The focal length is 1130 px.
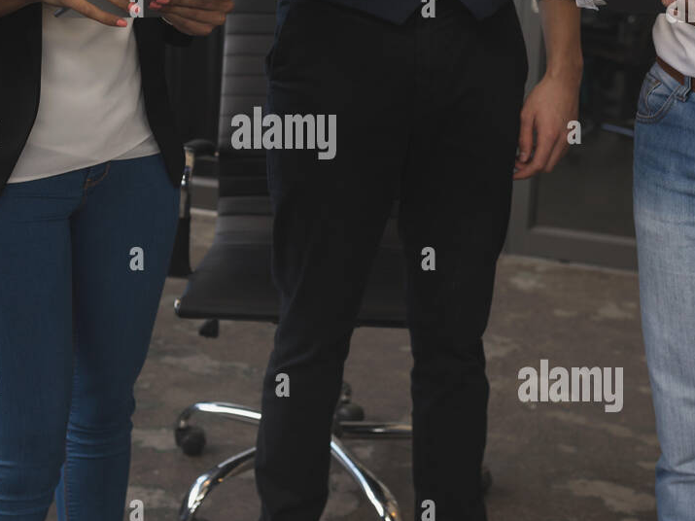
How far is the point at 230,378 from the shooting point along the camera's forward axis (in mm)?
3014

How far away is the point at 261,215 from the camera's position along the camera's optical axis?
2.43 m

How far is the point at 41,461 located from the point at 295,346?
0.42 m

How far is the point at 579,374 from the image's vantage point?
321 centimetres

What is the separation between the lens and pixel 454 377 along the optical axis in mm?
1694

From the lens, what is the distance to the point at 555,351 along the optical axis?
3282 millimetres

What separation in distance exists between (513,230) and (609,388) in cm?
114

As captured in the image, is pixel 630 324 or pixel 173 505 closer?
pixel 173 505

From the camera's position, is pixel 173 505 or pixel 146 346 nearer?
pixel 146 346

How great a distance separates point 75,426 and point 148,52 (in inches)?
20.2

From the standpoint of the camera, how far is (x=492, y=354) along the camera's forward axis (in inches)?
127

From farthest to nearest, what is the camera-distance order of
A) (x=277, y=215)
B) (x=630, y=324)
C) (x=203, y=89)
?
(x=203, y=89)
(x=630, y=324)
(x=277, y=215)

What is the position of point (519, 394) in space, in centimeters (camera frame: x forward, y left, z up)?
(296, -44, -34)

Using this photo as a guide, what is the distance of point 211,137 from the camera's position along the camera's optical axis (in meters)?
4.62

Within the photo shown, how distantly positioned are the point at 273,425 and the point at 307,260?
0.25m

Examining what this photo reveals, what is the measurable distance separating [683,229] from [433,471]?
1.92ft

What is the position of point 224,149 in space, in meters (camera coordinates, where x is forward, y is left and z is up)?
(2.44, 0.27, 0.24)

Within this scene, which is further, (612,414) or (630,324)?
(630,324)

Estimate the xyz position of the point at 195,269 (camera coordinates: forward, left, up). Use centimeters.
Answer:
(220, 30, -2)

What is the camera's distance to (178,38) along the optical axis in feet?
4.93

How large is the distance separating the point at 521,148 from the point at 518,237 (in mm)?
2456

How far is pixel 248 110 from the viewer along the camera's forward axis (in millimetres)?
2432

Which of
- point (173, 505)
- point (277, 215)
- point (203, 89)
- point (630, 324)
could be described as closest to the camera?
point (277, 215)
